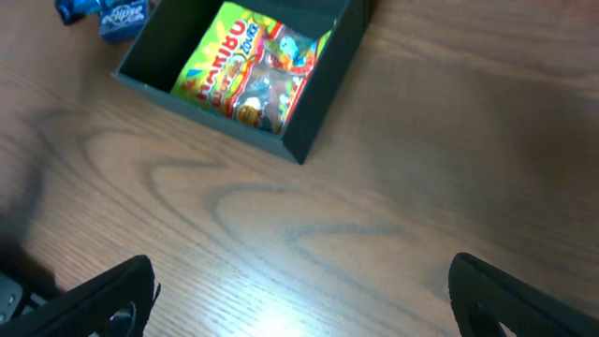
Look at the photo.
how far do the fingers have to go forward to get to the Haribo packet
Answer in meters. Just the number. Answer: 0.281
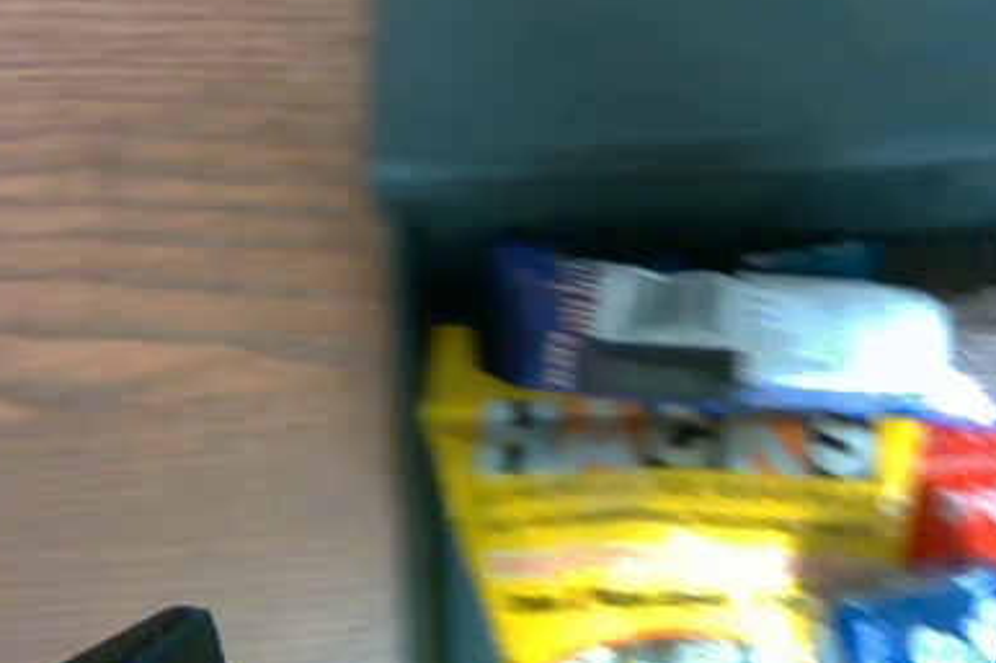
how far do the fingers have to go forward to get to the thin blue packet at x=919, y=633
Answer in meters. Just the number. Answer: 0.048
